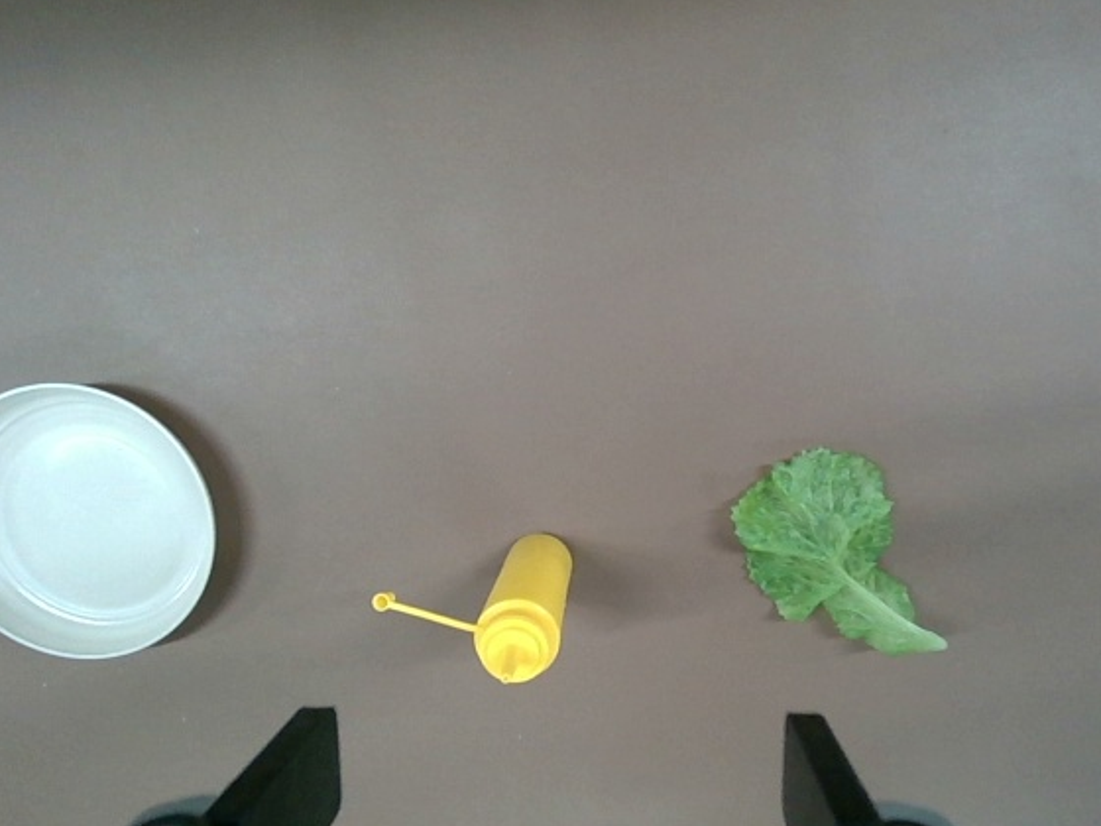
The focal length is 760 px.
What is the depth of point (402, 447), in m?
0.540
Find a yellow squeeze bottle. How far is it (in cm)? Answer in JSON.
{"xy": [516, 632], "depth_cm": 40.4}
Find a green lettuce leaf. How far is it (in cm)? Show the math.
Position in the image: (812, 520)
Edges: (790, 459), (858, 638)
Apparent span = √((858 − 790)² + (638 − 459)²) = 191 px
Actual span ≈ 13.5 cm
Depth = focal length × actual span ÷ apparent span = 760 × 13.5 ÷ 191 = 53.7 cm
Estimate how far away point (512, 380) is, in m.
0.531
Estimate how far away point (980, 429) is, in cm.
53.5
